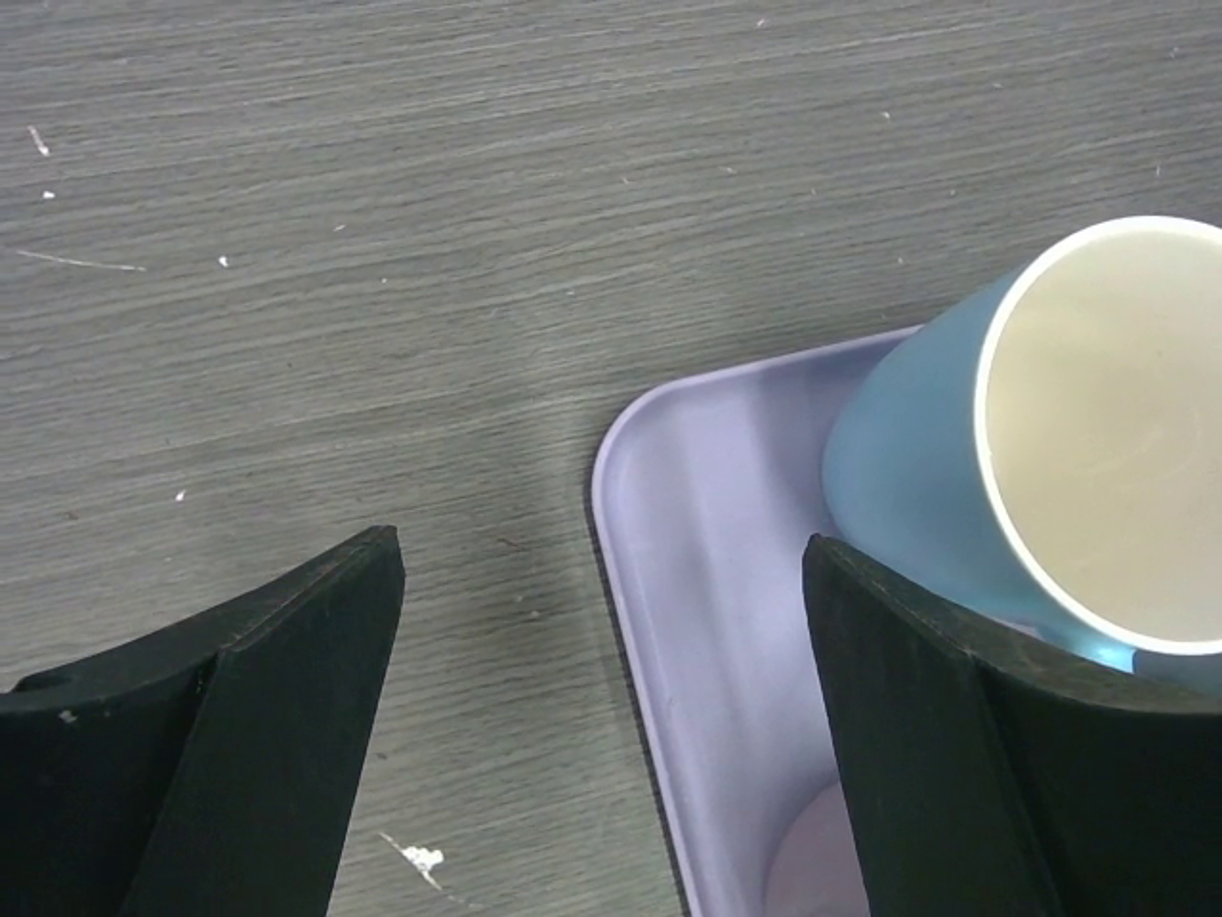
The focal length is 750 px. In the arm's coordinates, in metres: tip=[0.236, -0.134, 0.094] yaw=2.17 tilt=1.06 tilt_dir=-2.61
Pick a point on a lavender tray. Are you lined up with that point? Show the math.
Lavender tray: pixel (707, 469)
Going straight down, the gripper lands at: (571, 561)
Gap right in the image: about 0.042 m
Gap up in the image: about 0.029 m
Image right, in the arm's axes = (cos(yaw), sin(yaw)) = (cos(2.17), sin(2.17)) = (-0.564, 0.826)
Image up, in the arm's axes = (-sin(yaw), cos(yaw)) = (-0.826, -0.564)
Move = gap right * image right + gap up * image up = 0.042 * (-0.564, 0.826) + 0.029 * (-0.826, -0.564) = (-0.048, 0.018) m
Goal = tip + move = (0.236, -0.134) + (-0.048, 0.018) = (0.188, -0.116) m
Distance to move = sqrt((-0.048)^2 + 0.018^2) = 0.051 m
Lined up (within 0.02 m)? 0.051 >= 0.02, so no
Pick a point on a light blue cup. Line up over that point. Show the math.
Light blue cup: pixel (1089, 352)
Going straight down, the gripper lands at: (571, 561)
Gap right in the image: about 0.124 m
Gap up in the image: about 0.051 m
Image right, in the arm's axes = (cos(yaw), sin(yaw)) = (cos(2.17), sin(2.17)) = (-0.564, 0.826)
Image up, in the arm's axes = (-sin(yaw), cos(yaw)) = (-0.826, -0.564)
Move = gap right * image right + gap up * image up = 0.124 * (-0.564, 0.826) + 0.051 * (-0.826, -0.564) = (-0.112, 0.074) m
Goal = tip + move = (0.236, -0.134) + (-0.112, 0.074) = (0.124, -0.060) m
Distance to move = sqrt((-0.112)^2 + 0.074^2) = 0.134 m
Lined up before the move (within 0.02 m)? 0.134 >= 0.02, so no
